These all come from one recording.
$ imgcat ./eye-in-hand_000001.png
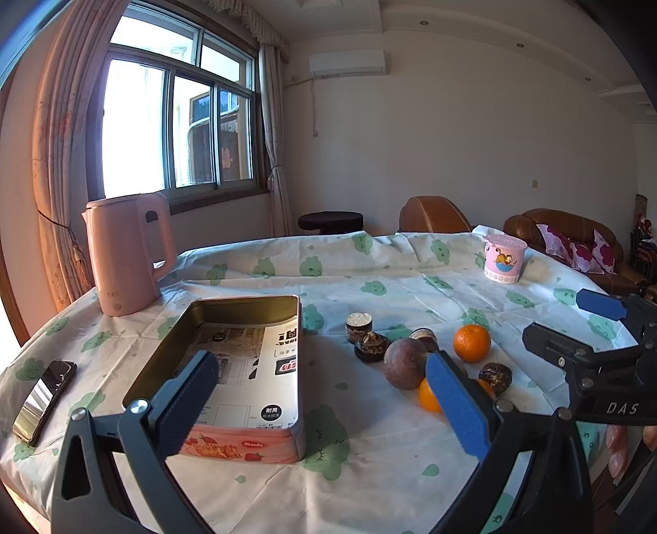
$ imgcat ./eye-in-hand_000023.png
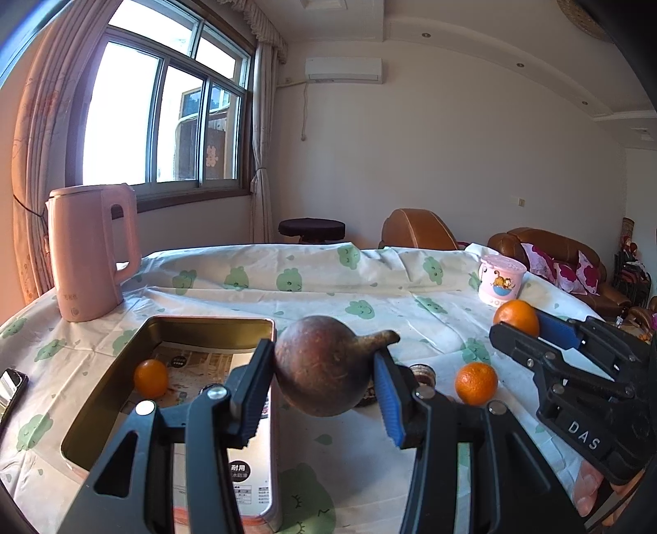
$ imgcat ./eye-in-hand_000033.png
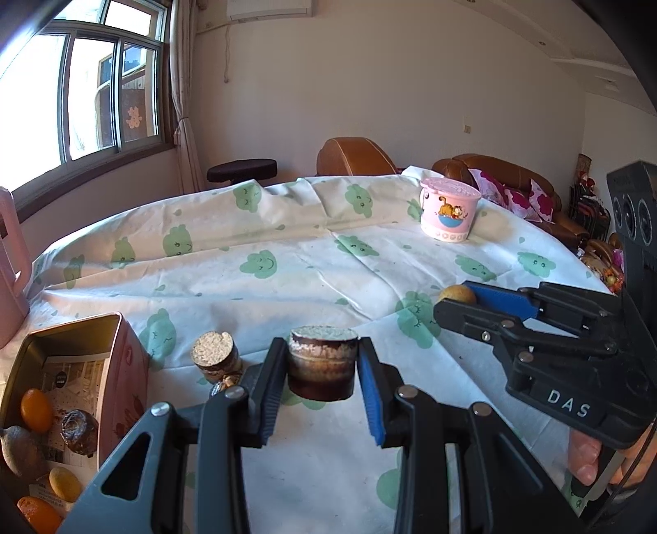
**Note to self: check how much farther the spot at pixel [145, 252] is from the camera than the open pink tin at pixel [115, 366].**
17.3 cm farther.

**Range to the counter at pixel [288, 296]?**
I'd estimate 24.2 cm.

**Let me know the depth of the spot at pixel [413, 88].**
I'd say 179.3 cm.

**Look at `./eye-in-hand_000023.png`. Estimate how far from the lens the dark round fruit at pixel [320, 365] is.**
Maybe 9.4 cm.

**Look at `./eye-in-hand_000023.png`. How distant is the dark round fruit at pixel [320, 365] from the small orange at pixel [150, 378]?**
My estimate is 17.8 cm.

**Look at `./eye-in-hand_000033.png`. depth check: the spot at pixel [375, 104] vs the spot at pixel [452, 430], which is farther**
The spot at pixel [375, 104] is further.

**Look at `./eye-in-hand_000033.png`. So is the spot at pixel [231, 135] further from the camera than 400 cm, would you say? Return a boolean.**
false

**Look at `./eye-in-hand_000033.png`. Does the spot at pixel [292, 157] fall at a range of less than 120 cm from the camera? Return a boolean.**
false

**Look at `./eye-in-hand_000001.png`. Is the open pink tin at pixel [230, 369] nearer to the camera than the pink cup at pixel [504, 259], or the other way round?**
The open pink tin sits closer.

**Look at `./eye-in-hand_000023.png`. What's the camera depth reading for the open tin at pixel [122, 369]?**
The camera is 16.7 cm from the open tin at pixel [122, 369].

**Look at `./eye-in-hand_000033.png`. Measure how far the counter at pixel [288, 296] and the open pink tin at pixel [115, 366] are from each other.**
About 16.7 cm apart.

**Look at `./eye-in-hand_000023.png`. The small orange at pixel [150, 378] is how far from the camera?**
It's about 17.2 cm away.

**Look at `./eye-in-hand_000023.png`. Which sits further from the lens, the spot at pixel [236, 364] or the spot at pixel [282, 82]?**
The spot at pixel [282, 82] is farther.

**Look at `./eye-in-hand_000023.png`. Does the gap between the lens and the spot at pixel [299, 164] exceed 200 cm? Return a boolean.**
true

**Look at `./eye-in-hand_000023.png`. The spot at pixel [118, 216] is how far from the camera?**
Estimated at 90.2 cm.

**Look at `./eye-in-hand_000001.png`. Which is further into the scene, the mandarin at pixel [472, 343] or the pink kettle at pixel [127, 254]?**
I'd go with the pink kettle.

